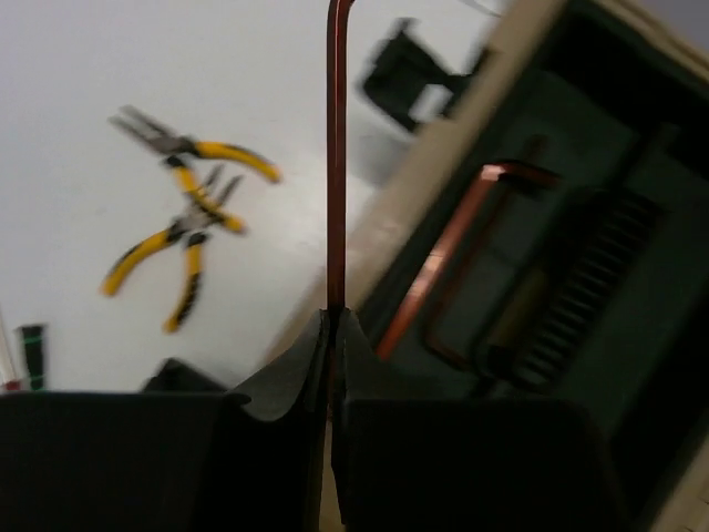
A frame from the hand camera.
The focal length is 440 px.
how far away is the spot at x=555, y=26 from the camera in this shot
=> Somewhere near 244 millimeters.
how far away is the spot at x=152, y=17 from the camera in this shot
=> Somewhere near 415 millimeters.
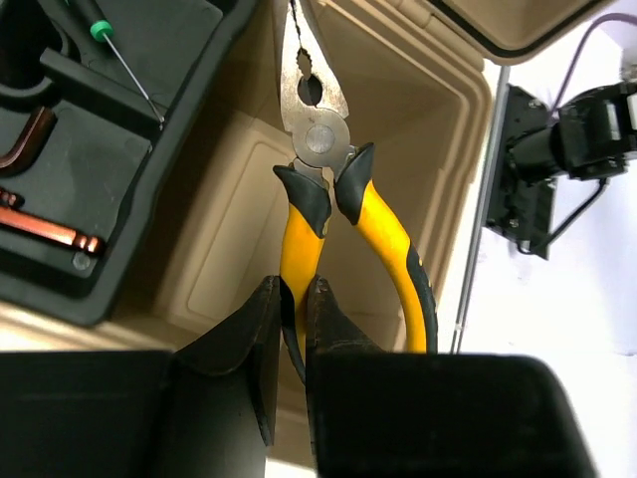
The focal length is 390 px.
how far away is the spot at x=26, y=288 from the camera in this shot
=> Somewhere near 140 millimeters.
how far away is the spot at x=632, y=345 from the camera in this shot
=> Somewhere near 566 millimeters.
